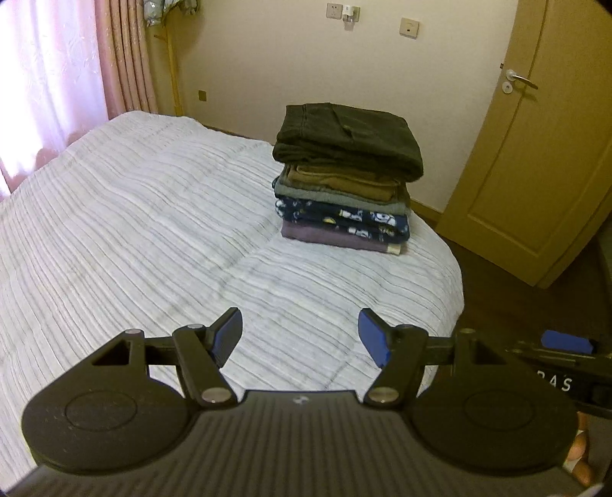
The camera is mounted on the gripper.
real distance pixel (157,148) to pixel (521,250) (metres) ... 1.889
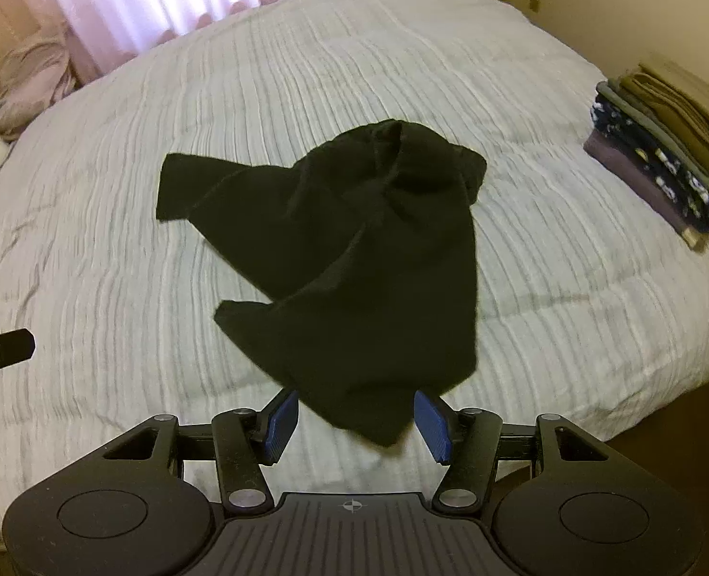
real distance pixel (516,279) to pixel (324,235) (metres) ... 0.249
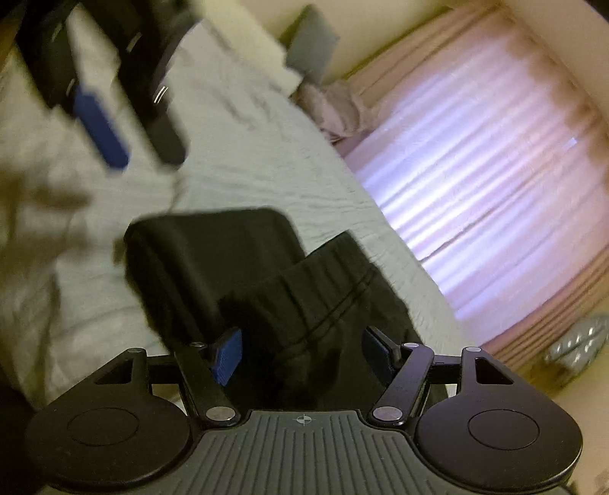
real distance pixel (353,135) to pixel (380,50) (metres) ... 0.810
